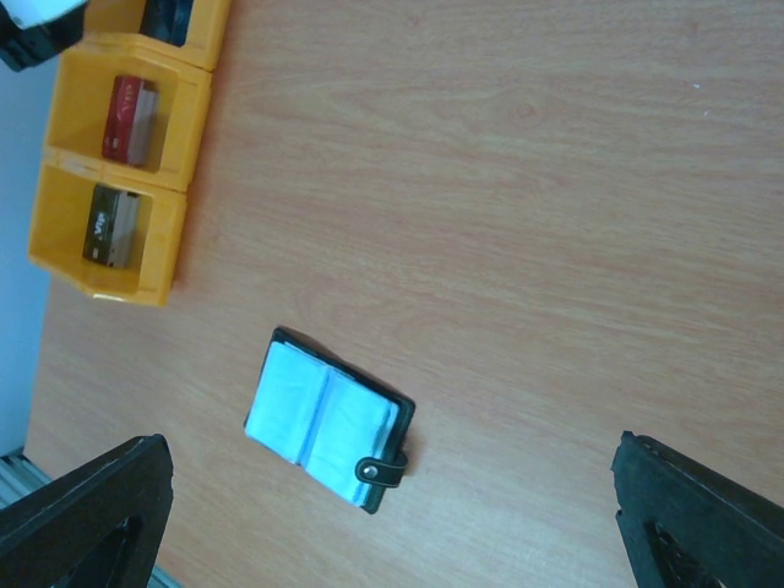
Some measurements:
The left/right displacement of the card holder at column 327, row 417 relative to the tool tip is five centimetres to the left.
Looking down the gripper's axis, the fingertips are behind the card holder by twenty-five centimetres.
